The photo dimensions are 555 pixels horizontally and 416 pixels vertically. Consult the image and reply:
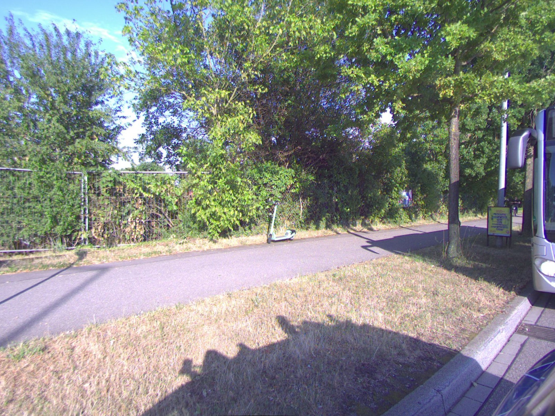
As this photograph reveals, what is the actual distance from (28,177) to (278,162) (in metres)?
6.95

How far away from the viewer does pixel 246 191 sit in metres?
8.91

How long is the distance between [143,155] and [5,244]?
5200 mm

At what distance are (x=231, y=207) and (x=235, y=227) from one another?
1.32m

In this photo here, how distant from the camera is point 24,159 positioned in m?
7.72

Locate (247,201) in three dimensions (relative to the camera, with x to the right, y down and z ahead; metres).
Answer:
(-0.75, -0.15, 8.56)

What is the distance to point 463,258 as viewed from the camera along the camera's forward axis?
7535mm

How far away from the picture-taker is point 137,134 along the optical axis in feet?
38.1

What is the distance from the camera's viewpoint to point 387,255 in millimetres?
8386

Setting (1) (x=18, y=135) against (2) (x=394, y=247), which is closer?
(1) (x=18, y=135)

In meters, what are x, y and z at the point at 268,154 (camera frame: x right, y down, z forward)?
(-0.33, -1.89, 12.51)

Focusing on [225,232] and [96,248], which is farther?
[225,232]

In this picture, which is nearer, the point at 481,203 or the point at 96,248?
the point at 96,248

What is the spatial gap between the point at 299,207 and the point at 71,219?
22.8ft

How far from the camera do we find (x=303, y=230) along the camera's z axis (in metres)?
11.9

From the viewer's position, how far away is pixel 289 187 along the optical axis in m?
12.0

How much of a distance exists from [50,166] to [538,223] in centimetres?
939

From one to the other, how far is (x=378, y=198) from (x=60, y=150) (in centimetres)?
1219

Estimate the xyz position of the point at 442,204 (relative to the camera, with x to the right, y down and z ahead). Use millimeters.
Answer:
(10150, -237, 21853)

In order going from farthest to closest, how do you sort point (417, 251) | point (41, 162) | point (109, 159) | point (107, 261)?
point (417, 251)
point (109, 159)
point (41, 162)
point (107, 261)

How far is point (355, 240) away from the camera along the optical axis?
10919 mm

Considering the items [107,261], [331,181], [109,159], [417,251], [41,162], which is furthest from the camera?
[331,181]

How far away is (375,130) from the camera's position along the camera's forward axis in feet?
49.0
